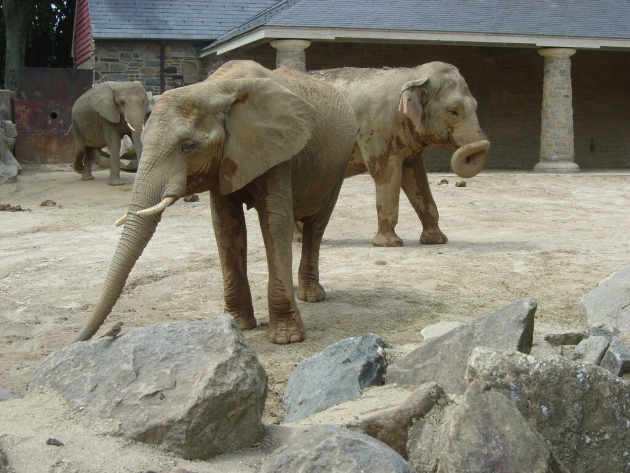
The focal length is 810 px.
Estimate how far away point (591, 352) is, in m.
4.508
